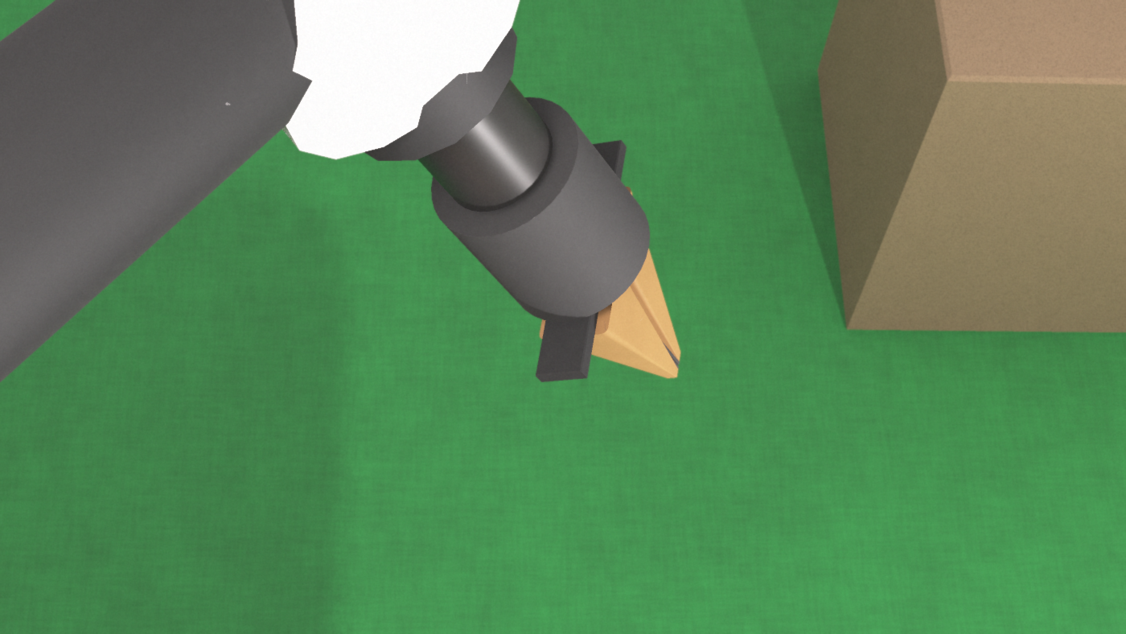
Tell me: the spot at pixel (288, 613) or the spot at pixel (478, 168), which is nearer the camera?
spot at pixel (478, 168)
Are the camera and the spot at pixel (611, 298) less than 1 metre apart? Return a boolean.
True
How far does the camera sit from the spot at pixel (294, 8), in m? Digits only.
0.54
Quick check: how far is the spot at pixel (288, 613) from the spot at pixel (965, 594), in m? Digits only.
0.71
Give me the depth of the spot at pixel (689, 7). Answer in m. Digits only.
2.36
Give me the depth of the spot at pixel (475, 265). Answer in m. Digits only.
2.16
